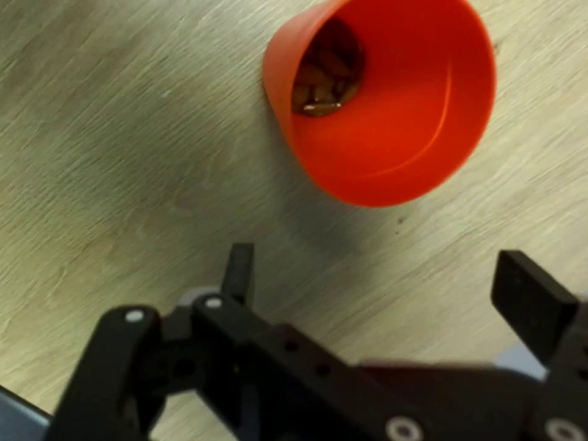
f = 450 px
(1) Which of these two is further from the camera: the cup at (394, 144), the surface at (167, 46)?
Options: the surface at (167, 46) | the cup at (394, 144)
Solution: the surface at (167, 46)
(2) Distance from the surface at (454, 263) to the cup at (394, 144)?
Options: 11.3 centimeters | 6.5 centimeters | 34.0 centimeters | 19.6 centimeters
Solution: 19.6 centimeters
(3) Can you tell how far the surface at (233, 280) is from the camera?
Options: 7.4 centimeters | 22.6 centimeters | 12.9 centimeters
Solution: 12.9 centimeters
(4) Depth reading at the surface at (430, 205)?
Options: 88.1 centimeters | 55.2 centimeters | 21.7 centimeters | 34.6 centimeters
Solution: 34.6 centimeters
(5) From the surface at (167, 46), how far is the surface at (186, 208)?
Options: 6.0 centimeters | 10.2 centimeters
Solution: 10.2 centimeters
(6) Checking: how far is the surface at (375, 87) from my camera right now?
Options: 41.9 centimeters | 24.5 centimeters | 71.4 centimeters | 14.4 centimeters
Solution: 24.5 centimeters
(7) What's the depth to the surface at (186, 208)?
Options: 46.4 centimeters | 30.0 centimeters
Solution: 30.0 centimeters
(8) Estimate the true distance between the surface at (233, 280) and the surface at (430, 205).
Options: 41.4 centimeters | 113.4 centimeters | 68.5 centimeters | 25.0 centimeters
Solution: 25.0 centimeters
